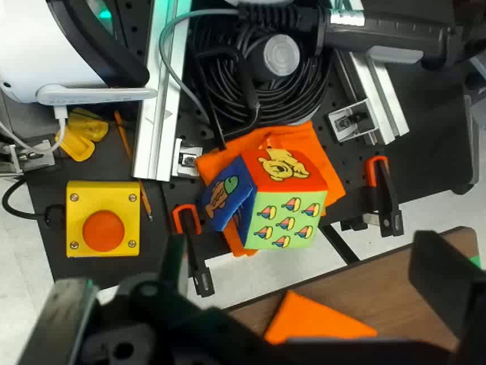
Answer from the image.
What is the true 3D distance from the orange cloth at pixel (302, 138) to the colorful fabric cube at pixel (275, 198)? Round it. It's about 14 cm.
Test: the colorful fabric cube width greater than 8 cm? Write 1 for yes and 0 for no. 1
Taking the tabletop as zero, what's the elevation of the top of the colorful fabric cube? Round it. It reaches 12 cm.
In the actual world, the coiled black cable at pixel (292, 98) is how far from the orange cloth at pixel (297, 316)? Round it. Roughly 28 cm in a straight line.
